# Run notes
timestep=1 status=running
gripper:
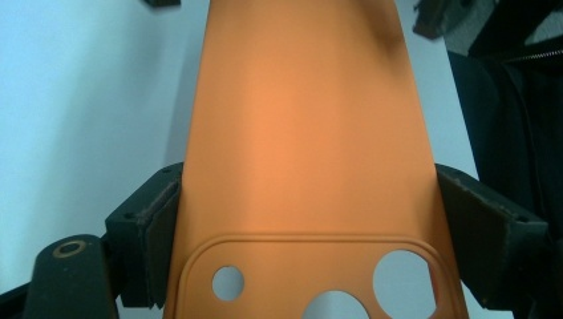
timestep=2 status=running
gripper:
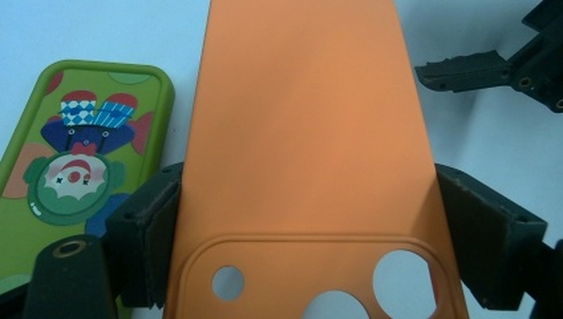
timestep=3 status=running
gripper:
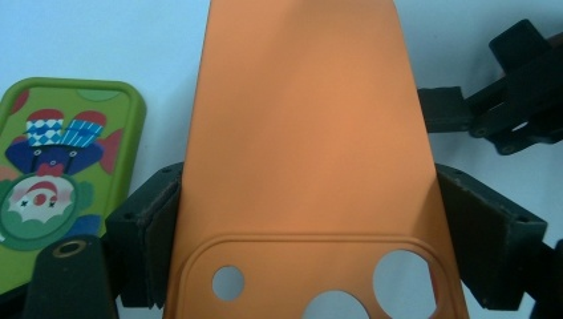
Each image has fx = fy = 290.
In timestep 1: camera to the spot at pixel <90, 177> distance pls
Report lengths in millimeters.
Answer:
151 mm.
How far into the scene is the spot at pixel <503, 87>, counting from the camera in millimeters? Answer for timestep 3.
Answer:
123 mm.
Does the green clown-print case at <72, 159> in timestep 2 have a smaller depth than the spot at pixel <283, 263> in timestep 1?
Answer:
No.
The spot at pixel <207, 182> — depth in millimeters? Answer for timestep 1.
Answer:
76 mm.
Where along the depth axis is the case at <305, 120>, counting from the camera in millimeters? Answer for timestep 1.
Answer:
83 mm.
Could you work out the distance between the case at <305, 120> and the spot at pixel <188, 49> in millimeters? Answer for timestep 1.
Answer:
137 mm.
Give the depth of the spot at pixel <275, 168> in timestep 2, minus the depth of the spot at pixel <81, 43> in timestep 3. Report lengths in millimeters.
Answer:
-122 mm.
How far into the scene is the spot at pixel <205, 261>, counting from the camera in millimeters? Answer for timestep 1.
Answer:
68 mm.
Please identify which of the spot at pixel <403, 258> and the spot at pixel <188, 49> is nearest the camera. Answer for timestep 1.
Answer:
The spot at pixel <403, 258>.
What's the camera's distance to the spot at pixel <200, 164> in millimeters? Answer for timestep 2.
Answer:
76 mm.
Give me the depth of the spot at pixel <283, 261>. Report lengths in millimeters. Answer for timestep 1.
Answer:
67 mm.
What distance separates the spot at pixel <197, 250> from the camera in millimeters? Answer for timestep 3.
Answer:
68 mm.
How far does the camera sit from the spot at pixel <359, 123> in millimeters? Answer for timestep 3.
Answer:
82 mm.
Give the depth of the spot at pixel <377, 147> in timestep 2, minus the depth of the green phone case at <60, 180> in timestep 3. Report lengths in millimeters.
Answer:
-68 mm.
